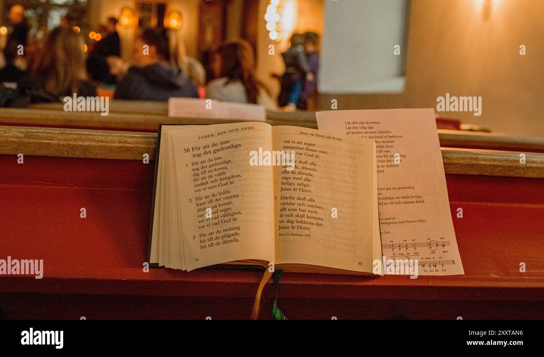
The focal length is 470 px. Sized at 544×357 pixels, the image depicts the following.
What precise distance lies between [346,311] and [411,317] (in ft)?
0.48

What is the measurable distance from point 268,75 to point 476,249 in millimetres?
7378

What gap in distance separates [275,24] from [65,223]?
7929mm

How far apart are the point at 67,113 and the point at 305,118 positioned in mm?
984

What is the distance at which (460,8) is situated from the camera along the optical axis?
3939mm

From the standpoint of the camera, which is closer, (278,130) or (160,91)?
(278,130)

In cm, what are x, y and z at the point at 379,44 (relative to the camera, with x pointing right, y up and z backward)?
(127, 158, -548)

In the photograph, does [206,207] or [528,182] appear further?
[528,182]

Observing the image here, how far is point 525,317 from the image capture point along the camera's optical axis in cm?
108

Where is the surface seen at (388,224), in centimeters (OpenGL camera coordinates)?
(23, -9, -94)

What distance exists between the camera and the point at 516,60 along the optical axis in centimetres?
294

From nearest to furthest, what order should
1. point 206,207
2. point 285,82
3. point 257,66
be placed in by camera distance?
point 206,207, point 285,82, point 257,66

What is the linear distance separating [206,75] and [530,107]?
6.82 meters

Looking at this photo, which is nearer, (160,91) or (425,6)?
(160,91)

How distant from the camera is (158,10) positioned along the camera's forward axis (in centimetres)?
969

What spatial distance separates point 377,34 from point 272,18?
323 cm

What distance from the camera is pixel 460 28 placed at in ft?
12.8

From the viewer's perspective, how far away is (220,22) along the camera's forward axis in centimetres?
944

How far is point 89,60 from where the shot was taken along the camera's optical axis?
6.70 metres

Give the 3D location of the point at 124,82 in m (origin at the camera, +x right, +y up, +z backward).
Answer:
(-1.02, 0.66, -3.21)

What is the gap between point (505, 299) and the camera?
3.11 ft

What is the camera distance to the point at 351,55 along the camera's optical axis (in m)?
5.73
